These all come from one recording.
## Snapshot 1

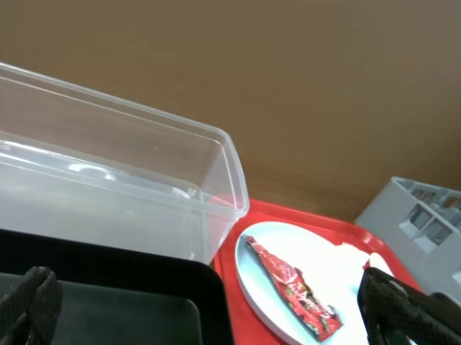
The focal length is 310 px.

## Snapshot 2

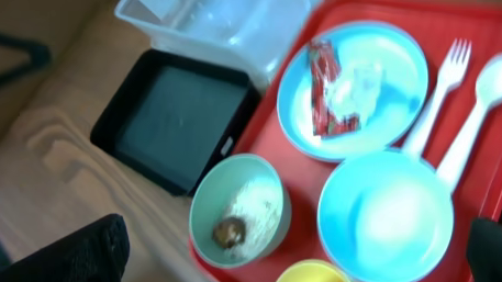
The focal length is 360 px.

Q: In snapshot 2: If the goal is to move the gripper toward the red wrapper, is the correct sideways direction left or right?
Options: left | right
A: right
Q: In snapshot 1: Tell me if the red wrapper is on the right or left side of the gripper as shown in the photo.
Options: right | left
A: right
